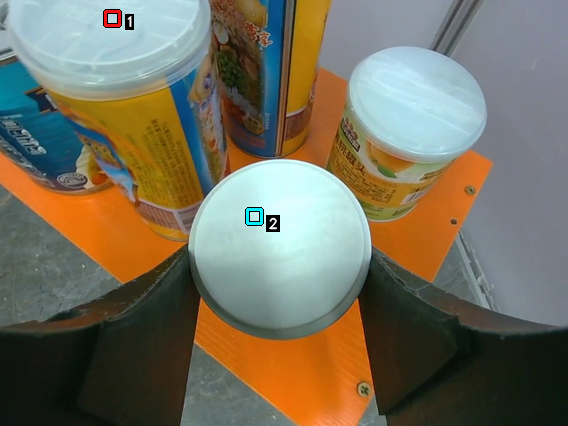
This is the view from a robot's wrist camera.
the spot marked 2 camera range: 12.4 cm
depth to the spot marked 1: 11.2 cm
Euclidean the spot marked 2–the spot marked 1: 8.0 cm
